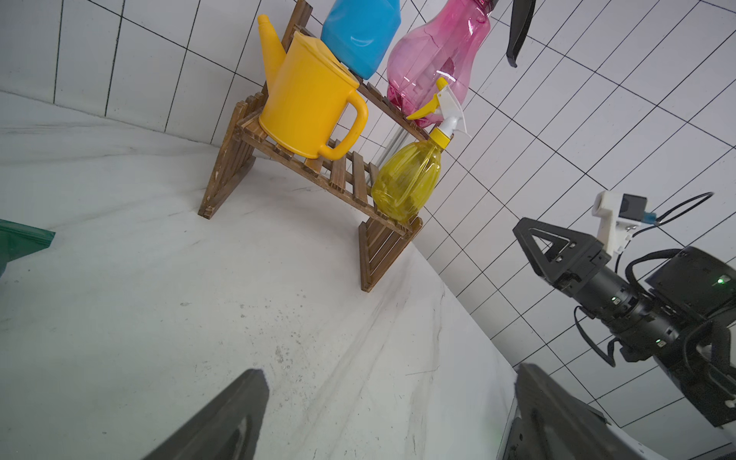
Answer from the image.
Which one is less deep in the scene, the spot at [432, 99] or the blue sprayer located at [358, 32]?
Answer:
The blue sprayer located at [358, 32]
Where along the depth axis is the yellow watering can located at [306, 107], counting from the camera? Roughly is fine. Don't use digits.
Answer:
Thirty-two centimetres
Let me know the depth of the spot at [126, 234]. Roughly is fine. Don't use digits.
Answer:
Twenty-nine centimetres
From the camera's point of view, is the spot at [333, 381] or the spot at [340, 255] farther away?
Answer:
The spot at [340, 255]
